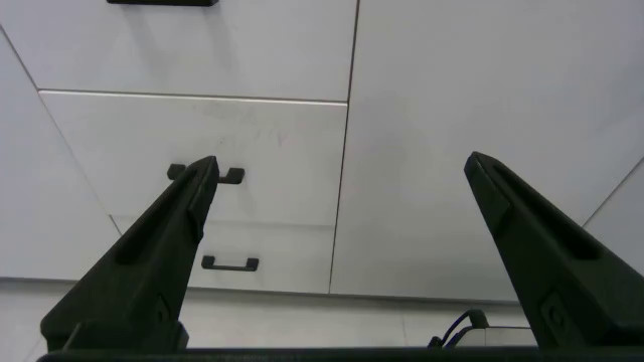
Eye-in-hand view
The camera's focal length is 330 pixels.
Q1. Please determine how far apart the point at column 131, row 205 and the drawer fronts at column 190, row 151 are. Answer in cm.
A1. About 17 centimetres, straight-line.

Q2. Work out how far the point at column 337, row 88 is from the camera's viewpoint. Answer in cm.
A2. I'd estimate 38 centimetres.

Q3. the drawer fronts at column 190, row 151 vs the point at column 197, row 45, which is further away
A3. The drawer fronts at column 190, row 151 lies farther out.

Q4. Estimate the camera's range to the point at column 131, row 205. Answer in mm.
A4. Depth: 538 millimetres.

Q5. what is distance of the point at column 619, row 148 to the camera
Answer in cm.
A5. 42 centimetres or so.

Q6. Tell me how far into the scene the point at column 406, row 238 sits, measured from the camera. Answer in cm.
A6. Looks like 55 centimetres.

